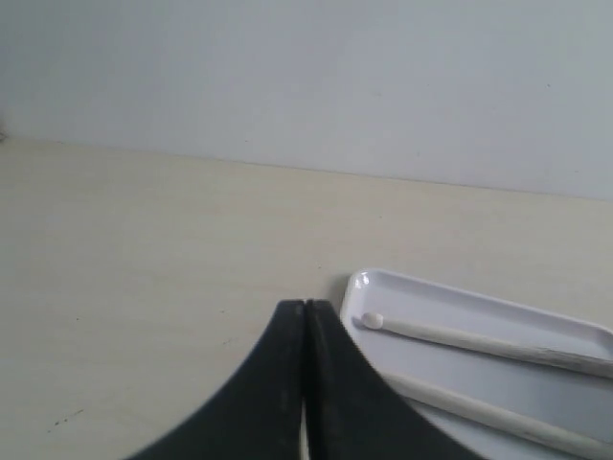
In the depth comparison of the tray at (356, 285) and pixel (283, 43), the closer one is the tray at (356, 285).
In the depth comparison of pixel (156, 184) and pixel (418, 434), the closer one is pixel (418, 434).
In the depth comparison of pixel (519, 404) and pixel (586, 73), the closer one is pixel (519, 404).
